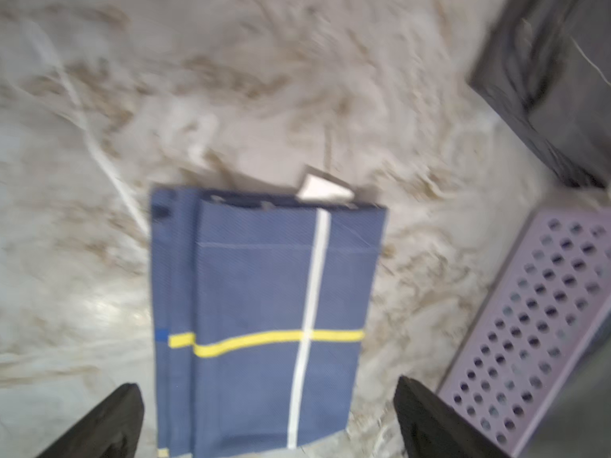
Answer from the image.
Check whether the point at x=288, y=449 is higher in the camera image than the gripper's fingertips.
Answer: no
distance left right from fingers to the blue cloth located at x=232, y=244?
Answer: left 0.026 meters
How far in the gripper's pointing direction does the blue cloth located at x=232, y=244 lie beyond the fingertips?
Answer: approximately 0.101 meters
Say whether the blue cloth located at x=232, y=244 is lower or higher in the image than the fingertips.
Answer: higher
